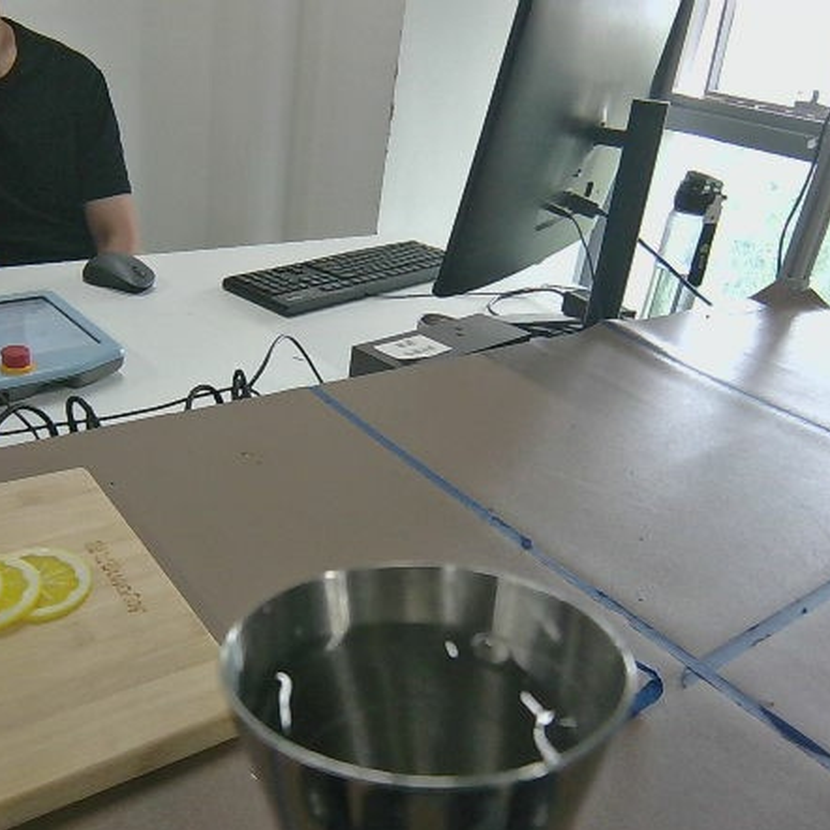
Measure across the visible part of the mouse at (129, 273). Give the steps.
Real span: about 9.6 cm
Opposite edges: (86, 264), (154, 279)
Apparent span = sqrt((154 - 86)^2 + (279 - 264)^2) = 70 px
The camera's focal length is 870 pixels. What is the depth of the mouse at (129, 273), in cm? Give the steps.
Distance from the camera = focal length * real span / apparent span = 870 * 9.6 / 70 = 119.3 cm
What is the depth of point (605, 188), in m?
1.137
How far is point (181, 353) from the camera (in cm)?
105.0
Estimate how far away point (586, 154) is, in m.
1.041
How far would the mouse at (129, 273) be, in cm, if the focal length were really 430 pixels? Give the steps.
Distance from the camera = focal length * real span / apparent span = 430 * 9.6 / 70 = 59.0 cm
